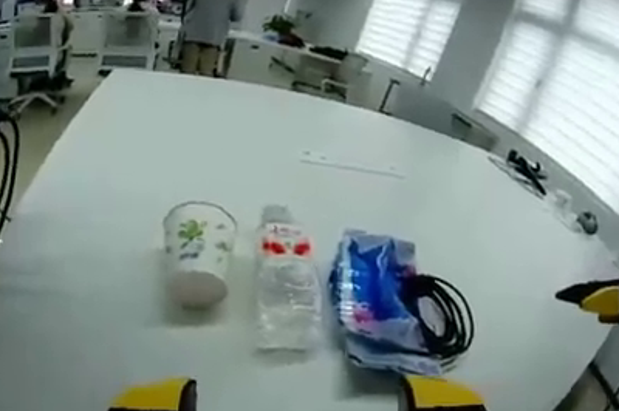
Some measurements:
If the paper cup at (200, 252) were slid straight up to the top edge of the photo, would it still be in the right half?
A: yes
B: no
B: no
A speaker who always confuses left and right asks for 'the left one' of the white worktop at (256, 132) and the blue packet at (376, 302) in this picture. Which do they actually want, the white worktop at (256, 132) or the blue packet at (376, 302)?
A: the blue packet
B: the white worktop
A: the blue packet
If the paper cup at (200, 252) gets towed away from the middle of the image, which side goes first, left or right?
A: left
B: right
A: left
If you set aside whichever of the paper cup at (200, 252) and the white worktop at (256, 132) is farther from the camera, is the white worktop at (256, 132) what remains?
A: yes
B: no
B: no
Suppose you list the objects from nearest to farthest relative to the camera. Is the paper cup at (200, 252) listed earlier than the white worktop at (256, 132)?
A: yes
B: no
A: yes
A cursor meant for the white worktop at (256, 132) was placed on the blue packet at (376, 302) by mistake. Which direction, as seen in this photo, corrects it: right or left?
A: left
B: right
A: left
